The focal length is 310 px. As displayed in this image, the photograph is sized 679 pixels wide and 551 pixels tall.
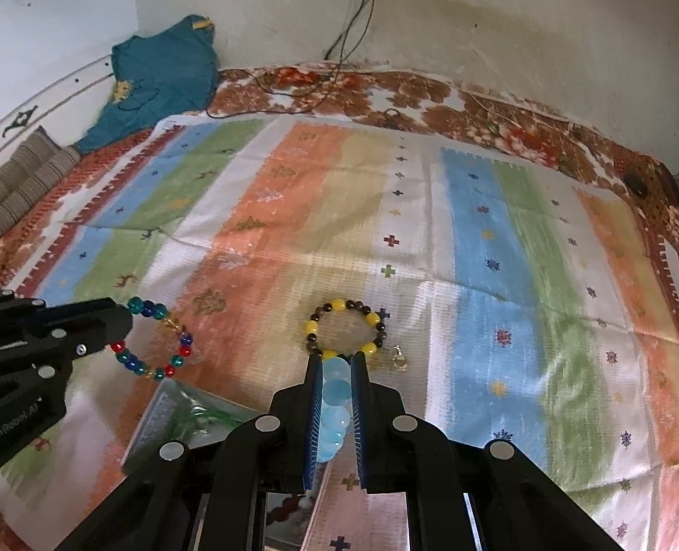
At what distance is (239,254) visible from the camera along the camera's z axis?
1.244 ft

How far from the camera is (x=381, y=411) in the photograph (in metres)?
0.08

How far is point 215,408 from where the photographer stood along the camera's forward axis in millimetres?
228

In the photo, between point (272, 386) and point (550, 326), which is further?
point (550, 326)

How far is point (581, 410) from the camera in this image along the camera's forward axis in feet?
0.81

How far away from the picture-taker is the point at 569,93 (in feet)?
2.10

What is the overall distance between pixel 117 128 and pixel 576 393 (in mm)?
1111

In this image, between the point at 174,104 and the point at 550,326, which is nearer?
the point at 550,326

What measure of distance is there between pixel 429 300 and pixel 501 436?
167mm

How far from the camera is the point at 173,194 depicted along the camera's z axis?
45.8cm

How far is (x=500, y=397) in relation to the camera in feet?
0.87

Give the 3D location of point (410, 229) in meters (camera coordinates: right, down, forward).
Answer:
(0.096, -0.062, 0.412)

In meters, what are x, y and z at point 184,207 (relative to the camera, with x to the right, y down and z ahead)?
(-0.241, -0.109, 0.436)

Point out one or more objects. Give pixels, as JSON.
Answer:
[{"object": "small clear charm", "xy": [399, 360]}, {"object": "pale blue bead bracelet", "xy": [335, 410]}, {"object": "striped cushion", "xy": [22, 192]}]

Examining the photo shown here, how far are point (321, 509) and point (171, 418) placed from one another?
0.14m

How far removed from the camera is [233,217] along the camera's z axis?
1.392ft

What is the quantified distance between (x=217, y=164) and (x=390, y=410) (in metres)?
0.55

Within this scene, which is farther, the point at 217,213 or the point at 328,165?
the point at 328,165
